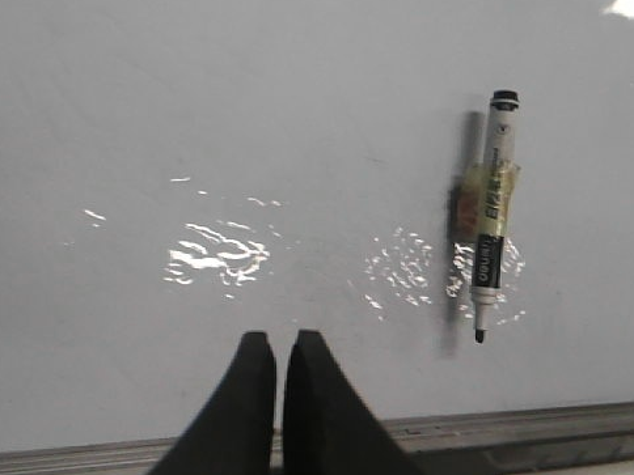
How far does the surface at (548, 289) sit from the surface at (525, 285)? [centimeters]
1.7 centimeters
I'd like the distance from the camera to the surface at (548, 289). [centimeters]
39.5 centimeters
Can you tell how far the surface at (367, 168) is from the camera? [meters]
0.341 meters
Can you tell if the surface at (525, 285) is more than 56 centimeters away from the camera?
No
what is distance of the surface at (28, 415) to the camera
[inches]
11.2 inches
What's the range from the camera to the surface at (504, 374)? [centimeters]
38.6 centimeters
